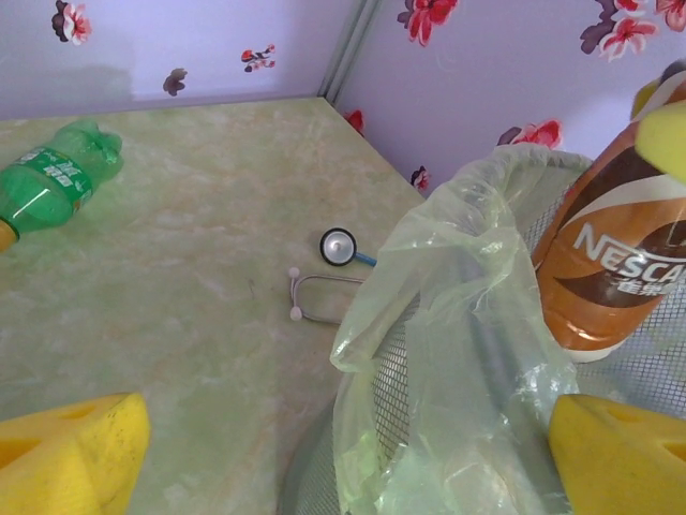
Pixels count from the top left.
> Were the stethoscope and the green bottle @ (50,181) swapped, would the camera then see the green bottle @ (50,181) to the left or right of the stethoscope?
right
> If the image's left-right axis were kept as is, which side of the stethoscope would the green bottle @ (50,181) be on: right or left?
left
